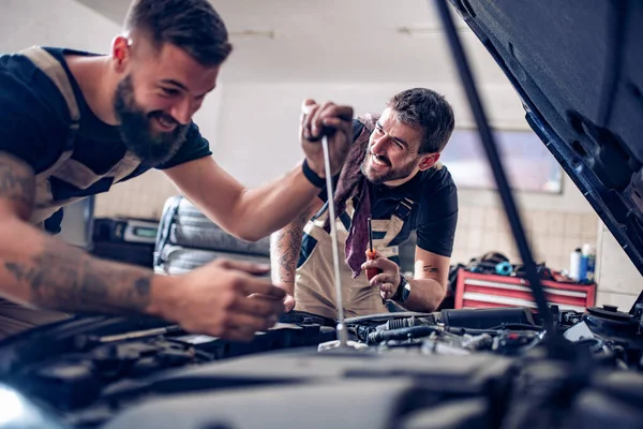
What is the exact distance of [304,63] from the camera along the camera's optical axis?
17.5 feet

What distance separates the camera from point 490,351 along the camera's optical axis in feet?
2.83

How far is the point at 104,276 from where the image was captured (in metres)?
0.82

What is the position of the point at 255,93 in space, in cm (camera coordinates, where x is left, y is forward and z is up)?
(79, 639, 144)

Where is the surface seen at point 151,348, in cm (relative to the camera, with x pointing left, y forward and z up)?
(25, 80, -20)

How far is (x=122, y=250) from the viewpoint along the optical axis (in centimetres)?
451

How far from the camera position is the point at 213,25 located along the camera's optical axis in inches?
42.1

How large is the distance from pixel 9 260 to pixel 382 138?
3.66ft

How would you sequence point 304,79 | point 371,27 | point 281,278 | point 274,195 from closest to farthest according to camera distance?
point 274,195 → point 281,278 → point 371,27 → point 304,79

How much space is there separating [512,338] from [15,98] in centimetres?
98

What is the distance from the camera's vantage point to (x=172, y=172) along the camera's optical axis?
1.36 metres

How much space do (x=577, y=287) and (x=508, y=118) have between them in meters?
1.99

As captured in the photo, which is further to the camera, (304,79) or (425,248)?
(304,79)

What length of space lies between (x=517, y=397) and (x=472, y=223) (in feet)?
15.5

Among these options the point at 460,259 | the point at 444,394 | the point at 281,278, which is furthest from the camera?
the point at 460,259

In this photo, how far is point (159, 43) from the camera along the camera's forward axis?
1.04 m

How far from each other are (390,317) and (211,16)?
801 mm

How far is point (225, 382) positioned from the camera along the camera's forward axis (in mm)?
557

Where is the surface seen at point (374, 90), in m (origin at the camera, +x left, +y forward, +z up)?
(-0.57, 5.80, 1.34)

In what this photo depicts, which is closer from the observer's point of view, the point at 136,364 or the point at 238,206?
the point at 136,364

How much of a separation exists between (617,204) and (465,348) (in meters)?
0.67

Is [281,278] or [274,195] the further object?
[281,278]

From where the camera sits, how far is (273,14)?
4086mm
